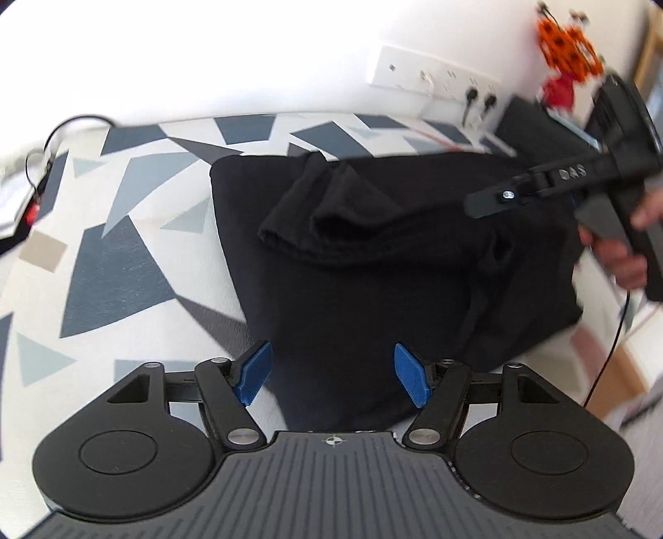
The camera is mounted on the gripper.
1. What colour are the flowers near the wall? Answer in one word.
Orange
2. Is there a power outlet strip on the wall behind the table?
Yes, there is.
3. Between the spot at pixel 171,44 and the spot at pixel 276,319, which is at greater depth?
the spot at pixel 171,44
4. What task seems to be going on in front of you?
A dark piece of fabric or clothing seems to be getting folded on the table with hand-held grippers.
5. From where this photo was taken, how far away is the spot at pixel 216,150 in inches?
14.6 inches
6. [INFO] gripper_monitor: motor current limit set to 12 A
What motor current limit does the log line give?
The log line gives a motor current limit of 12 A.
